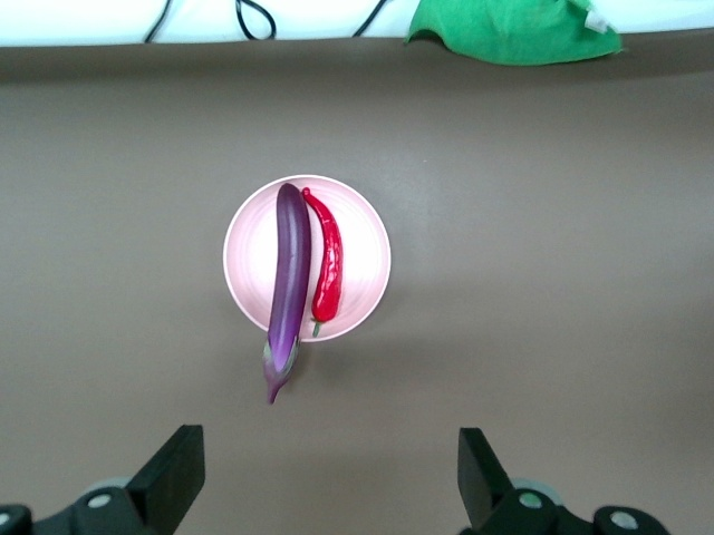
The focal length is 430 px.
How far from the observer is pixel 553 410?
547 millimetres

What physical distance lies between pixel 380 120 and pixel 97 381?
0.481m

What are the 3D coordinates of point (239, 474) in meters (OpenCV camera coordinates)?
(-0.156, 0.260, 0.552)

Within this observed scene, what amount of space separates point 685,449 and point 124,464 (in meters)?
0.722

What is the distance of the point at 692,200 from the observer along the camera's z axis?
0.529 meters

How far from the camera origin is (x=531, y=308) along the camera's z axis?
538 mm

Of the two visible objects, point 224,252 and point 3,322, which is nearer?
point 224,252

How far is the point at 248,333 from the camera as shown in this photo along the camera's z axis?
54.0cm

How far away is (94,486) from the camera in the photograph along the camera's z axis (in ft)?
1.814

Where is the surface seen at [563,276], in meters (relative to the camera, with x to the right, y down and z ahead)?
(0.253, 0.006, 0.535)

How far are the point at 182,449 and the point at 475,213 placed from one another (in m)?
0.461

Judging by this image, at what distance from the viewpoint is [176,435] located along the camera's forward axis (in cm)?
14.0

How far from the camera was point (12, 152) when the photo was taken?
52.1 cm

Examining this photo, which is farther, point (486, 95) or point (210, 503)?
point (210, 503)

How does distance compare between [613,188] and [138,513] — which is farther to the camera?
[613,188]

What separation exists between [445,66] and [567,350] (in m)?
0.381

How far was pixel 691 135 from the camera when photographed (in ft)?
1.716

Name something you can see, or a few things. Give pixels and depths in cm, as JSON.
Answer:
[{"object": "pink plate", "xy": [363, 239], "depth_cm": 52.1}]
